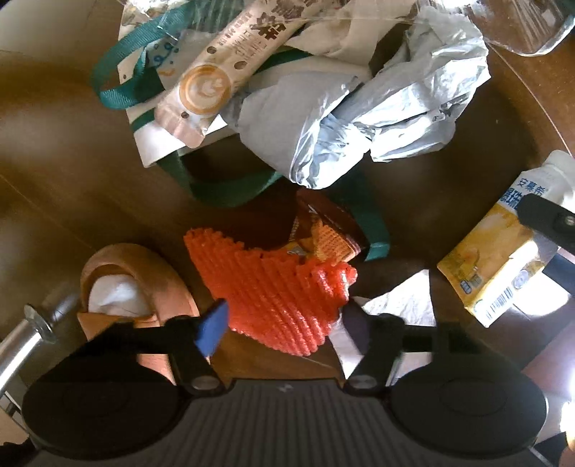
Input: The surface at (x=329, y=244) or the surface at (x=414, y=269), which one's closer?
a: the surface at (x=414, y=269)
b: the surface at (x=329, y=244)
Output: b: the surface at (x=329, y=244)
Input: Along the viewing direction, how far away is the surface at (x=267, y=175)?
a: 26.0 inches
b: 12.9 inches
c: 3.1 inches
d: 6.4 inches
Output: d: 6.4 inches
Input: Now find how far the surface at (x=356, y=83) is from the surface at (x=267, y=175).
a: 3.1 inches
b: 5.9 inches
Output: a: 3.1 inches
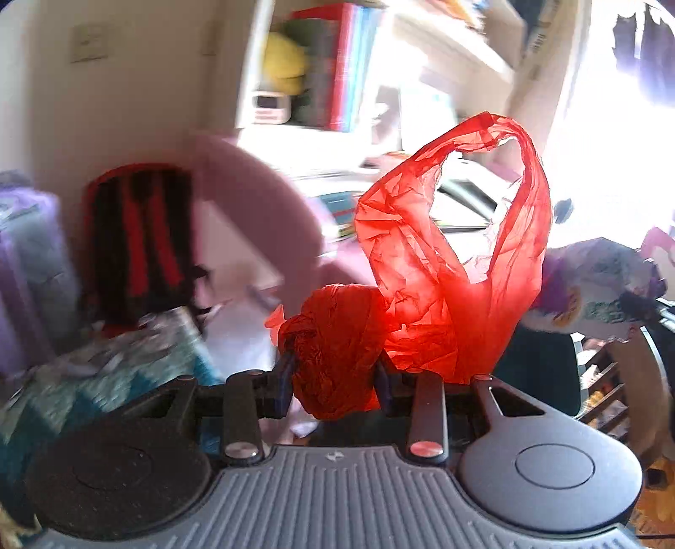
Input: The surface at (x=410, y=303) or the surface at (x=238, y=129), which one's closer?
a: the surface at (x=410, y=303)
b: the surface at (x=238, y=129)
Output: a: the surface at (x=410, y=303)
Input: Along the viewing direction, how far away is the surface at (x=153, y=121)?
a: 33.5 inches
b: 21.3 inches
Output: b: 21.3 inches
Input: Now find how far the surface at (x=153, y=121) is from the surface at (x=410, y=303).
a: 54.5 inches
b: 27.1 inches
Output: b: 27.1 inches
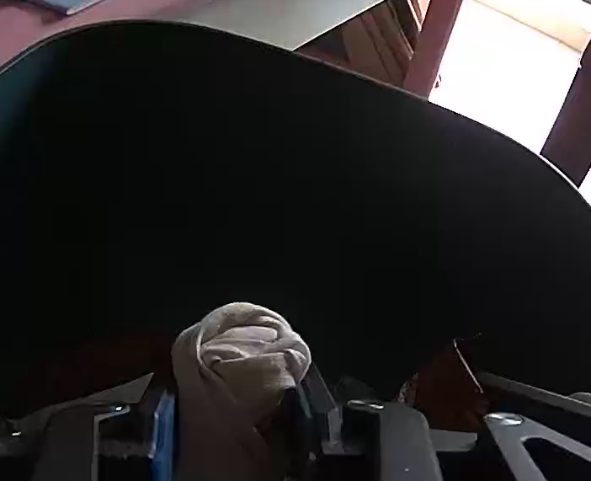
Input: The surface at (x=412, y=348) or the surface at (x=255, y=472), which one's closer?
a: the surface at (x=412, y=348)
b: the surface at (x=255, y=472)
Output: b: the surface at (x=255, y=472)
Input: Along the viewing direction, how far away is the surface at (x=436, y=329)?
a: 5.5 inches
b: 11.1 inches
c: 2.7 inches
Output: b: 11.1 inches
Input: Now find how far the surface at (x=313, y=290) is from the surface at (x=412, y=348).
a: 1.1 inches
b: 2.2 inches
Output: b: 2.2 inches
